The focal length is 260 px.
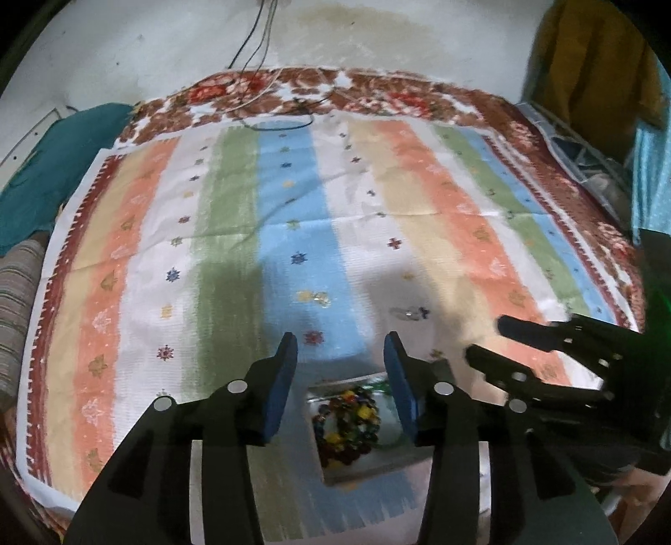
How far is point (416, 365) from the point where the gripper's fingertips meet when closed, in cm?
5.1

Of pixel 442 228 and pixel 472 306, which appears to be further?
pixel 442 228

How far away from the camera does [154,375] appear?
0.754 feet

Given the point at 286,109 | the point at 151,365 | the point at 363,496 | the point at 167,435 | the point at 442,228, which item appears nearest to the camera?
the point at 167,435

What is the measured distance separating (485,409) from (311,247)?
32.3 centimetres

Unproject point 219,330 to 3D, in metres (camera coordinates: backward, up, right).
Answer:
(-0.278, -0.063, -0.142)

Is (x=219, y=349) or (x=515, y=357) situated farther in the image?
(x=515, y=357)

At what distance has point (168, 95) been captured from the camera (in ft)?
1.925

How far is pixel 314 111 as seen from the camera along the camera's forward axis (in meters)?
0.619

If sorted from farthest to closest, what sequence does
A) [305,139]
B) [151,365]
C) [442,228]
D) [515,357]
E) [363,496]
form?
1. [305,139]
2. [442,228]
3. [515,357]
4. [151,365]
5. [363,496]

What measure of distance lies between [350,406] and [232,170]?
45.5 centimetres

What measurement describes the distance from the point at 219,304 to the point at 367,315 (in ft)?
0.609

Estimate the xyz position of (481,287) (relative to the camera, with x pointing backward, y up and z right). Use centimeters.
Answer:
(-35.8, -1.6, 22.0)

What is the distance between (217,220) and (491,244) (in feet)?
1.573

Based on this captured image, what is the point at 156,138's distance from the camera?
508mm

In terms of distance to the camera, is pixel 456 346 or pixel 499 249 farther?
pixel 499 249

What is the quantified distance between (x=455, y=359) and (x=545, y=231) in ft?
1.496

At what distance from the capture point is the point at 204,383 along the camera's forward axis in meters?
0.238

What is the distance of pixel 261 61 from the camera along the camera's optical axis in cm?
63.5

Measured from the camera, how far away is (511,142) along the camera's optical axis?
0.746m

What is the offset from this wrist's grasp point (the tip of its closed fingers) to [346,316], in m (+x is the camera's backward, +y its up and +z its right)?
(-0.182, -0.014, 0.008)

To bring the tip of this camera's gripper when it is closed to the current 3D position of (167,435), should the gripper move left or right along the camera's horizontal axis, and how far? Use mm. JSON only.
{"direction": "left", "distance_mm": 48}

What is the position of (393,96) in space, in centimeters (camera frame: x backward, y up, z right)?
(-70.0, 60.5, 17.8)

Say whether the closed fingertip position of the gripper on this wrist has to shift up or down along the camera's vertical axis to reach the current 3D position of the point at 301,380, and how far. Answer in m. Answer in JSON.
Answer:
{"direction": "down", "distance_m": 0.078}

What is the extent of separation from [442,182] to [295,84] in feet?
1.967

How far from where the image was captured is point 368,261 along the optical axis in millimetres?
357

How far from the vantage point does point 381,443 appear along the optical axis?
228 millimetres
